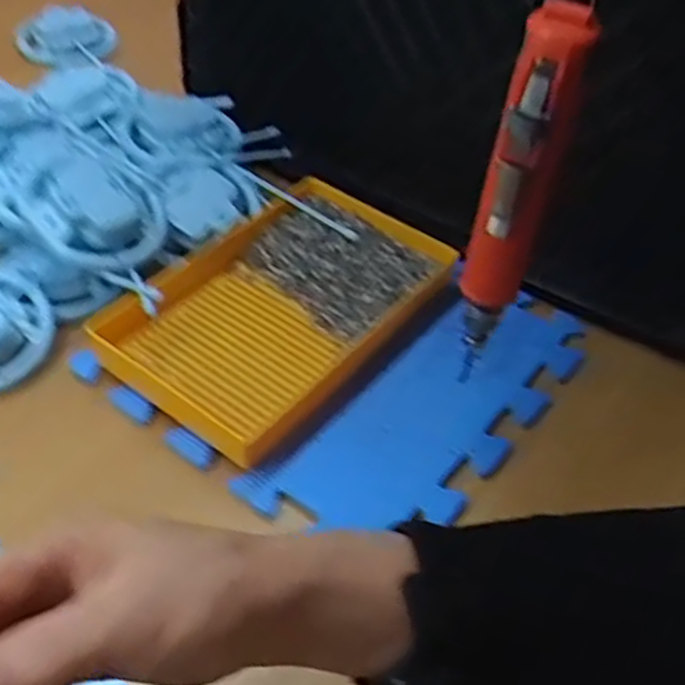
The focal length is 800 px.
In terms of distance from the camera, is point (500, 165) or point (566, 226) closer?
point (500, 165)

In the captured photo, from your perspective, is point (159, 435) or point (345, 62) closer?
point (159, 435)

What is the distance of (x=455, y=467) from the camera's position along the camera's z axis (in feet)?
1.739

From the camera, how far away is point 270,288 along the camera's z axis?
24.32 inches

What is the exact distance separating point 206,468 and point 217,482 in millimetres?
12

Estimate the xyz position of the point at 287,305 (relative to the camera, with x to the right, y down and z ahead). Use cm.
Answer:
(-4.2, -2.8, 60.6)

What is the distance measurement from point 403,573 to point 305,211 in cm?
39.6

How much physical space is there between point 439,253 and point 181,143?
0.797 feet

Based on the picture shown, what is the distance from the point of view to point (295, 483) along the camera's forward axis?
50.2cm

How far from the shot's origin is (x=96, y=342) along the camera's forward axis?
20.85 inches

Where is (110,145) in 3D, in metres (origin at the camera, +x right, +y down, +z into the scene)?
(-0.204, -0.172, 0.700)

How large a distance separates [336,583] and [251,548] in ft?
0.129

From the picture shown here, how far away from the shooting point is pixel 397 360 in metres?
0.562

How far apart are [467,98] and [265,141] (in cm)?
23.0

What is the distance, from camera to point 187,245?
63.2cm

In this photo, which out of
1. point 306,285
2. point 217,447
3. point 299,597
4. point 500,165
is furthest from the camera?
point 306,285

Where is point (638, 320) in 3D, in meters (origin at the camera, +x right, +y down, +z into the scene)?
(0.234, -0.017, 0.639)

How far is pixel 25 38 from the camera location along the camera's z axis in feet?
2.987

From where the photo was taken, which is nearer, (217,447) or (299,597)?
(299,597)

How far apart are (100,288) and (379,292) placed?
0.211 meters

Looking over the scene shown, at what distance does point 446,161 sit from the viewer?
0.632 m

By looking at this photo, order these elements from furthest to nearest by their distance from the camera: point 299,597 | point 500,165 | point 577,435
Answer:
point 577,435
point 500,165
point 299,597

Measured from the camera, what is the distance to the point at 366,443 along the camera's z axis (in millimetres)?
528
